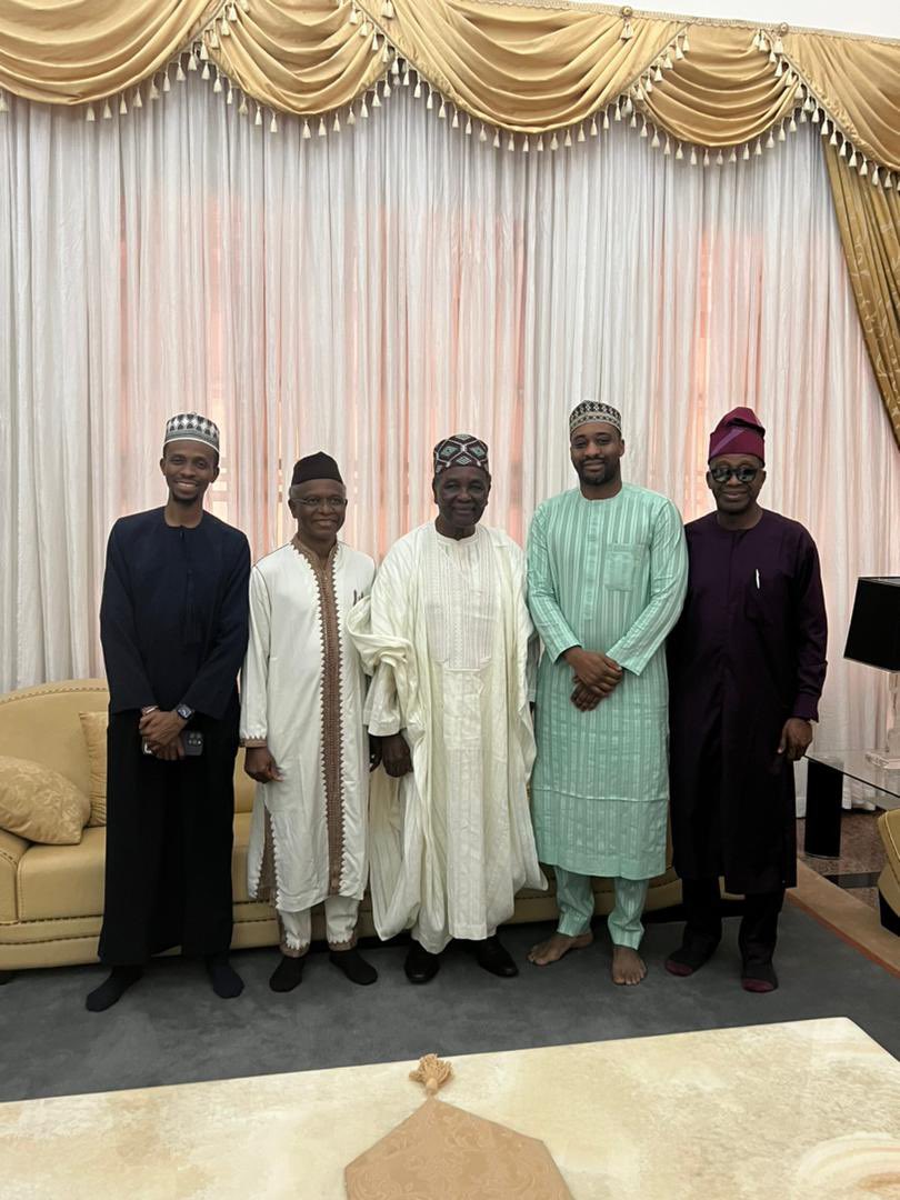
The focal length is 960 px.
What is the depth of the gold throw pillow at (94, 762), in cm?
318.6
